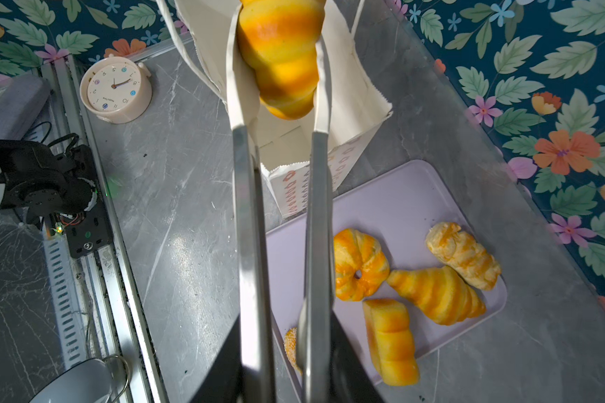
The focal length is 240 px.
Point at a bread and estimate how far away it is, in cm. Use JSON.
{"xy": [281, 16], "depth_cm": 10.5}
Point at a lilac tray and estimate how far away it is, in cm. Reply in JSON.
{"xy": [396, 206], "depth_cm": 43.8}
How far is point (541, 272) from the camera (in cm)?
41.1
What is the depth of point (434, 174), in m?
0.45
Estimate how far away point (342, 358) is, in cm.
6.6
